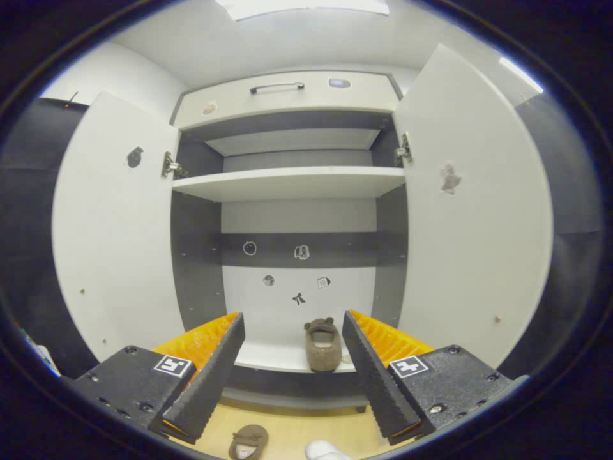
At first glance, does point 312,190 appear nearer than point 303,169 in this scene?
No

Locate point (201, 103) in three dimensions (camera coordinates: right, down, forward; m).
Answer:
(-0.236, -0.338, 0.338)

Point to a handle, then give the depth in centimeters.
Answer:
(276, 86), 33.1 centimeters

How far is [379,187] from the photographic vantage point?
0.45 metres

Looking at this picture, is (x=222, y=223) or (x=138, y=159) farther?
(x=222, y=223)

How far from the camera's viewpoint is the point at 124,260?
22.1 centimetres

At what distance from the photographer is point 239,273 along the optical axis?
61.3 cm

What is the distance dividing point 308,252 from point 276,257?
10.0cm

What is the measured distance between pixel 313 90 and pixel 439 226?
1.225 ft

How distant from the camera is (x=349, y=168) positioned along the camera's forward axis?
1.138 feet

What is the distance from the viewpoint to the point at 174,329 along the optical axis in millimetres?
315

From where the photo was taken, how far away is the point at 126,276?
0.726ft

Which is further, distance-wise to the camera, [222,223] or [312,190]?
[222,223]

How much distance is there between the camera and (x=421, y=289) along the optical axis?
11.03 inches

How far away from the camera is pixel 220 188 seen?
427 mm

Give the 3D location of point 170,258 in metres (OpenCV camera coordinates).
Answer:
(-0.282, 0.066, 0.352)

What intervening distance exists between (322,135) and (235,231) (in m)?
0.42

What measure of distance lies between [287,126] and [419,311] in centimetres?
50.5
